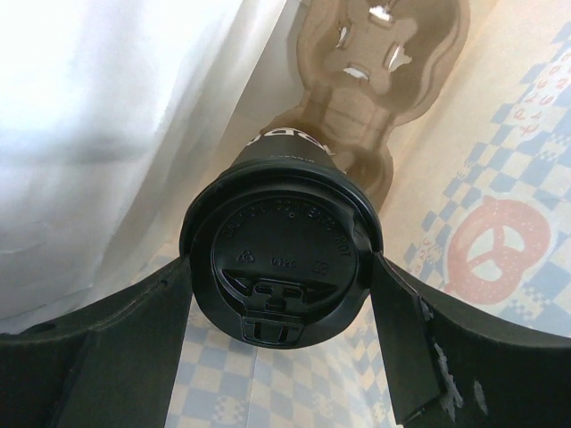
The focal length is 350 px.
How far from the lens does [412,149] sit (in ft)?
0.882

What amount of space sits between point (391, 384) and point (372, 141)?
0.187m

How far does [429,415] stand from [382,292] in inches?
1.84

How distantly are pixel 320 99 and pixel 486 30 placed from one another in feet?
0.365

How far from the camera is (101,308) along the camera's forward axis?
0.089 metres

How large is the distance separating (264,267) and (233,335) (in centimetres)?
3.9

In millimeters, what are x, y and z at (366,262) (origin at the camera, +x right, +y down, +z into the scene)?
(33, 18, 142)

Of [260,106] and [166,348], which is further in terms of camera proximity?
[260,106]

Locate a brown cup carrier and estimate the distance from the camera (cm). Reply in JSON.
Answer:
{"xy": [375, 80], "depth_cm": 24.5}

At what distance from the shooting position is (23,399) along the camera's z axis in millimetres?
56

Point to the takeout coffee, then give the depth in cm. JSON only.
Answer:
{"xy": [281, 263], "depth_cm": 14.3}

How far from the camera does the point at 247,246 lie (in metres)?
0.140

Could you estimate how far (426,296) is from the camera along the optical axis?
0.097 meters

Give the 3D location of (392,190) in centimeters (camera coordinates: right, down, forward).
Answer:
(8.6, -2.2, 28.4)

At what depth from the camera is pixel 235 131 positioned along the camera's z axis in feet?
0.968

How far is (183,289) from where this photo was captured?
0.422 ft

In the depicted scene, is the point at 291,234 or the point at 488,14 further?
the point at 488,14

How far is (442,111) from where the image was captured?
0.246m

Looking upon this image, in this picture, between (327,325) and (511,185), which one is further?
(511,185)
